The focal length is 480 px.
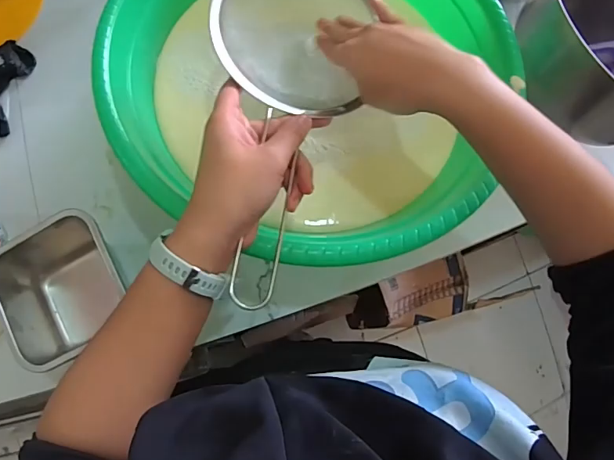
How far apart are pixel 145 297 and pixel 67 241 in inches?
8.01

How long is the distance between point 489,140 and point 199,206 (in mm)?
195

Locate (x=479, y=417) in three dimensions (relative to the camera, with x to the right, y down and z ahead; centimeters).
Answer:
(9.3, 9.7, 22.9)

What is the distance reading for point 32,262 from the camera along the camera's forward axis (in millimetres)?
433

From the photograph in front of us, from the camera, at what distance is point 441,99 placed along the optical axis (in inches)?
11.94

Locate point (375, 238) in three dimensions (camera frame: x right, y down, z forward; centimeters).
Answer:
(5.1, 0.6, 35.7)

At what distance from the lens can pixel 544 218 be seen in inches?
11.84

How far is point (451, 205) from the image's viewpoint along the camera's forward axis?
369 millimetres

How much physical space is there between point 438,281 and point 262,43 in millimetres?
671

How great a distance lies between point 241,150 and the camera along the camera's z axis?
1.003ft

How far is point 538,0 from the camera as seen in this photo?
41.2 cm

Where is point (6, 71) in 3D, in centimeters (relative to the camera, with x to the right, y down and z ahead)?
(-35.7, -19.5, 47.8)

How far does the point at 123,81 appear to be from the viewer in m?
0.392

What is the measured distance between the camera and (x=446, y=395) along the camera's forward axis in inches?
9.96

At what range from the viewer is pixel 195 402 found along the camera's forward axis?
0.878 ft
